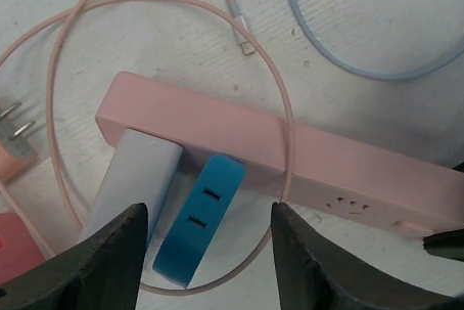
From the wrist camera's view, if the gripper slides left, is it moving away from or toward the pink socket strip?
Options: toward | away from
away from
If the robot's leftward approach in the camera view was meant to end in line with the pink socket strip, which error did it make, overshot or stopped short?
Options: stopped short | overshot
overshot
